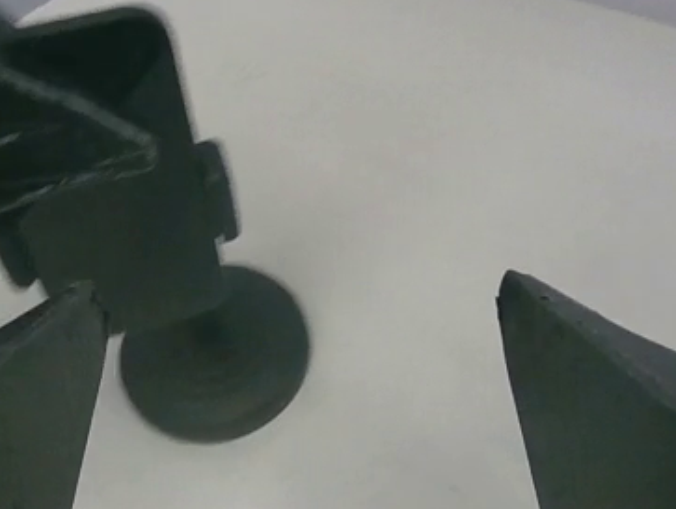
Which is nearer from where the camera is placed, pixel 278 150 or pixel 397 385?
pixel 397 385

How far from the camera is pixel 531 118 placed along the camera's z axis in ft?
1.774

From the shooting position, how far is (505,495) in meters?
0.367

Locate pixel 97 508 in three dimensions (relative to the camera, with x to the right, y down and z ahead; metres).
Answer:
(-0.125, 0.131, 0.379)

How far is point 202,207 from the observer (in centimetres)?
28.1

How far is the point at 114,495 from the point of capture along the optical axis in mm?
383

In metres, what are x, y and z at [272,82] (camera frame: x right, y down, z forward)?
(-0.055, -0.143, 0.598)

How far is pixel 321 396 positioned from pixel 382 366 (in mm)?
39

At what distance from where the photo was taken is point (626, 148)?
51.2 centimetres

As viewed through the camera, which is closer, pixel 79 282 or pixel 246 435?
pixel 79 282

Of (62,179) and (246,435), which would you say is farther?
(246,435)

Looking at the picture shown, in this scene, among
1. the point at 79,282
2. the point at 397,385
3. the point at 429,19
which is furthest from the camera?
the point at 429,19

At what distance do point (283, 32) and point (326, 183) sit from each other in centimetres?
20.1

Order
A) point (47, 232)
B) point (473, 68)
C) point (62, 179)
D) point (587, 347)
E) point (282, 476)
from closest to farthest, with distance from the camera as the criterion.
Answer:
point (587, 347) < point (62, 179) < point (47, 232) < point (282, 476) < point (473, 68)

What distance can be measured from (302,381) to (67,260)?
0.172 m

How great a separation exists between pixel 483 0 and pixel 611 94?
0.533 feet

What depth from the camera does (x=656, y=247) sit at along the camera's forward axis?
1.493ft

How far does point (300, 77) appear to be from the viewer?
600 millimetres

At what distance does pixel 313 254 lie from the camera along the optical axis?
18.74 inches

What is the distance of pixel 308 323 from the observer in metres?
0.441

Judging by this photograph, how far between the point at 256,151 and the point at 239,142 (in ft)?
0.060

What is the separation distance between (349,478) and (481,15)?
42.7cm

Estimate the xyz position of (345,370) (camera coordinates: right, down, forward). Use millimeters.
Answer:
(4, 65, 419)
